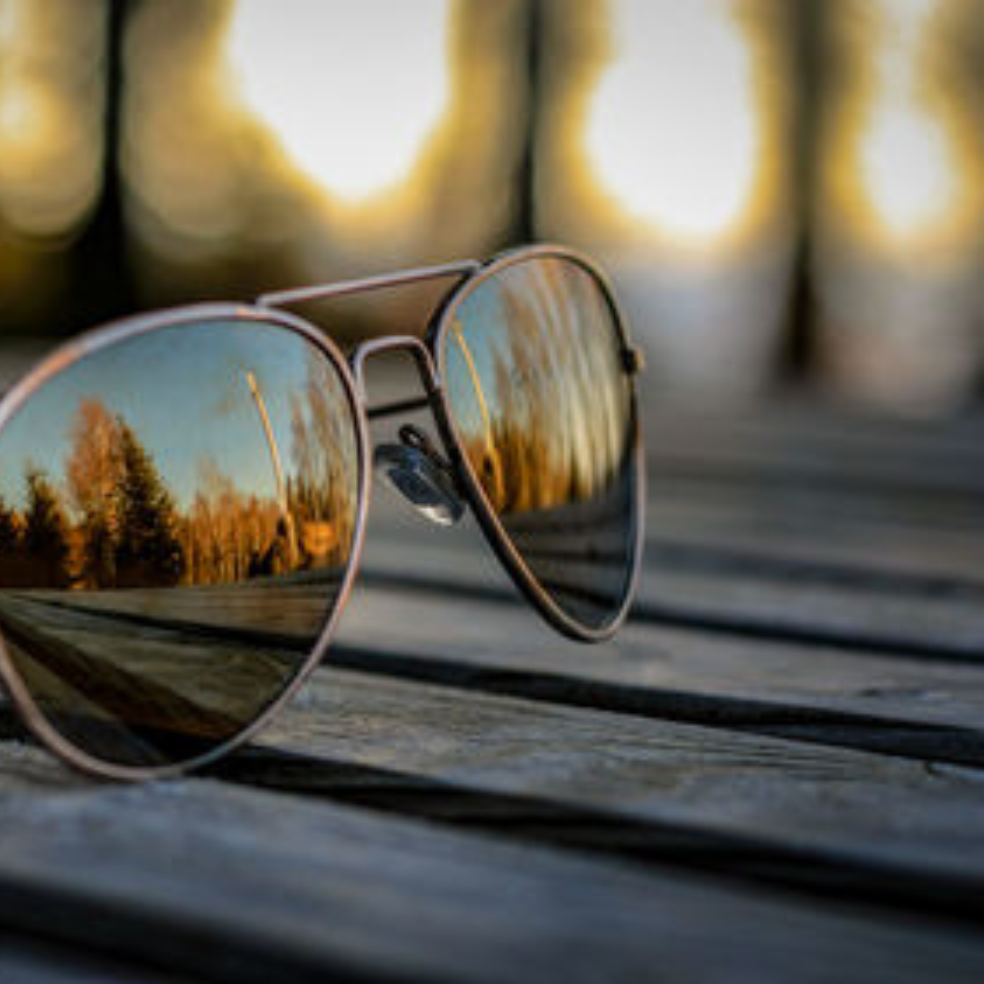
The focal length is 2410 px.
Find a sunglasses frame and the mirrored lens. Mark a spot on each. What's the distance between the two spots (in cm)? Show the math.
Sunglasses frame: pixel (362, 435), depth ≈ 28.9 cm
Mirrored lens: pixel (169, 534), depth ≈ 27.1 cm
Difference across the image ≈ 2.5 cm
Depth difference = 28.9 - 27.1 = 1.8 cm
Straight-line distance = √(difference across the image² + depth difference²) = √(2.5² + 1.8²) = 3.1 cm
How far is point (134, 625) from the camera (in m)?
0.268
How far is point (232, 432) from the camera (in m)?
0.276
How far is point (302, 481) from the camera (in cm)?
28.3
